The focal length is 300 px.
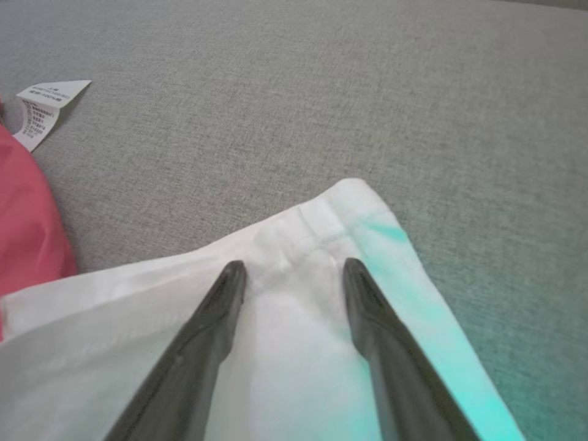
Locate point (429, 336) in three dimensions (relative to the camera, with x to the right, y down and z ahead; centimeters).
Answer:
(4.1, 3.5, 8.9)

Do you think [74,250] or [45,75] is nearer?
[74,250]

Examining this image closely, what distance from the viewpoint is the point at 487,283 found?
95 millimetres

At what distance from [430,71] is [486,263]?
10.3 centimetres

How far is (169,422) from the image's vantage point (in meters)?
0.059

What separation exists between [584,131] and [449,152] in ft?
0.181

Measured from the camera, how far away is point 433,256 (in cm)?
10.2

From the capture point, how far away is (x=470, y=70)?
0.149 m

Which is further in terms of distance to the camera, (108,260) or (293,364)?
(108,260)

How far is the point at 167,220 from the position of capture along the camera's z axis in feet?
0.411

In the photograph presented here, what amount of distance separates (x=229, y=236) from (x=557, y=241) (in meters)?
0.113

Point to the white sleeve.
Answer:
(100, 318)

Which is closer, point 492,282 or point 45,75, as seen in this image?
point 492,282

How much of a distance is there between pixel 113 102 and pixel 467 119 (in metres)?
0.187

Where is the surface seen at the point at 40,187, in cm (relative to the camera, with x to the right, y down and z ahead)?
(-11.6, -1.5, 13.5)

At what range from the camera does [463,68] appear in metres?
0.151

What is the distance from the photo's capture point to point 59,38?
249mm

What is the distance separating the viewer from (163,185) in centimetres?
13.6
